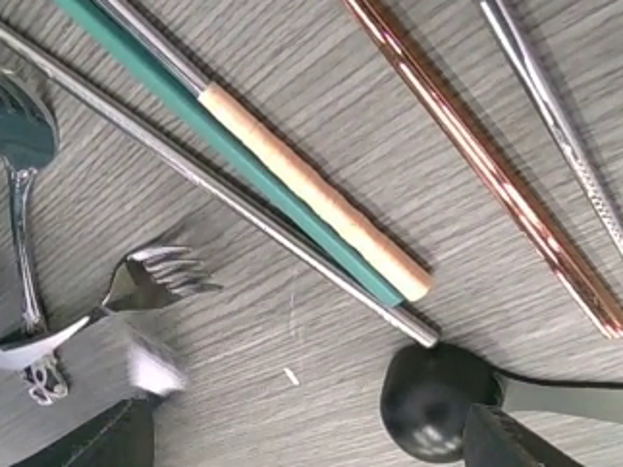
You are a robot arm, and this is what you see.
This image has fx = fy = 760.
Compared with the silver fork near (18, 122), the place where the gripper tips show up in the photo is lower.
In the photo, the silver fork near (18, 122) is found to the left of the gripper.
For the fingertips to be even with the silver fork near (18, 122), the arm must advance 106 millimeters.
